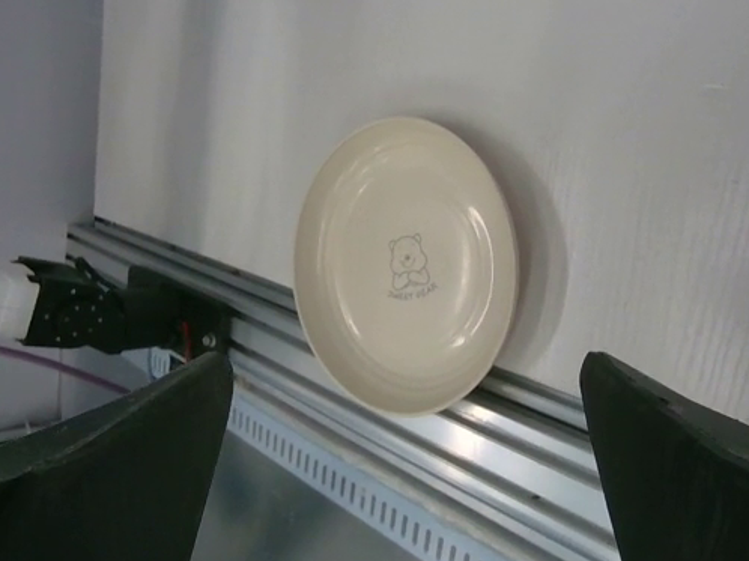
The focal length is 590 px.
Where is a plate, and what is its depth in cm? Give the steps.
Position in the image: (405, 265)
Endpoints: (405, 118), (405, 414)
Apparent size = 414 - 118 = 296 px
Actual size: about 19.9 cm
Distance = focal length * actual size / apparent size = 590 * 19.9 / 296 = 39.7 cm
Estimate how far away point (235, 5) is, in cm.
52.8
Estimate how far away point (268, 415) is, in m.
0.531
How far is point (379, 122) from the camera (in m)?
0.402
